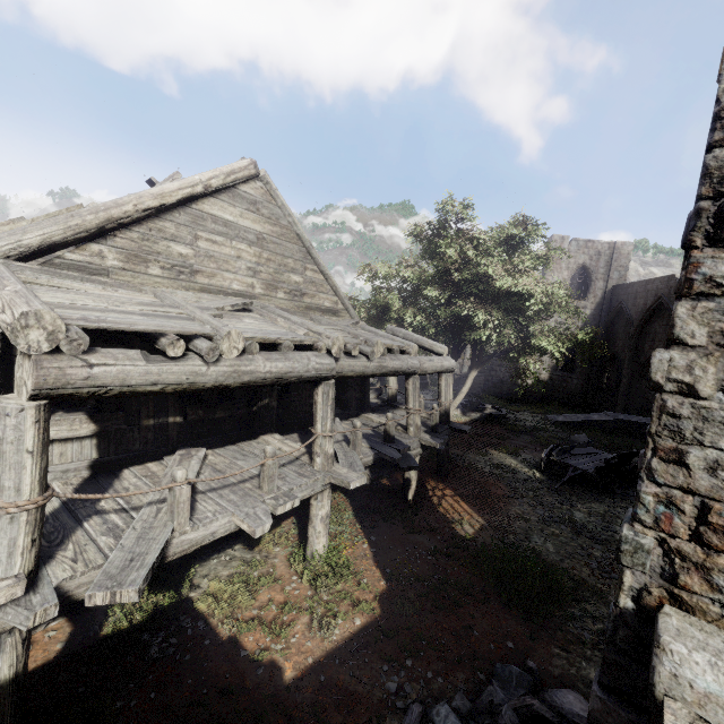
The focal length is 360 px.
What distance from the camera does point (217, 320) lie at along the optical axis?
18.2ft

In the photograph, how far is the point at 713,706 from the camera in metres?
2.00

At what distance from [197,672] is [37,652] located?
234cm

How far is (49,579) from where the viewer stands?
3.67 m

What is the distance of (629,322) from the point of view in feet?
85.4

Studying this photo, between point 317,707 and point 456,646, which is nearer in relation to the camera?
point 317,707

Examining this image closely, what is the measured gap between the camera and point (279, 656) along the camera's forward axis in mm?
5398

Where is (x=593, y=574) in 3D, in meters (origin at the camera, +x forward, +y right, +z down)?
(7.93, 5.07, 4.64)

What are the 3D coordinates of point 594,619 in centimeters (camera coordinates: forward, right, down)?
(660, 424, 469)

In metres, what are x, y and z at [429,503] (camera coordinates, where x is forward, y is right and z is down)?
(10.70, 1.99, 4.19)

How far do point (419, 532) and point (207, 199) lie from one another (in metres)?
8.98

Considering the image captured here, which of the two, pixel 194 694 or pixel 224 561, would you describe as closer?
pixel 194 694

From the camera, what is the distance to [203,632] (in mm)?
5699

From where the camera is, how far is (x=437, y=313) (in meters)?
18.6

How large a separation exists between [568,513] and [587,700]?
6410mm

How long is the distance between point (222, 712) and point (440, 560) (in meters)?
4.92

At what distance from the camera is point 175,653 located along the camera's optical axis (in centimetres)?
532

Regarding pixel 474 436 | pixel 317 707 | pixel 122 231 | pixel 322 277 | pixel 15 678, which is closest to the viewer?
pixel 15 678

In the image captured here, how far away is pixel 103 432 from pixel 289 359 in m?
3.25

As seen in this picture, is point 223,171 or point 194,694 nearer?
point 194,694

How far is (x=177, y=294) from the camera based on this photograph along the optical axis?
675cm

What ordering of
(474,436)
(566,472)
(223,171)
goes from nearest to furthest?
(223,171)
(566,472)
(474,436)

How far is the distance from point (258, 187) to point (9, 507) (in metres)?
7.15
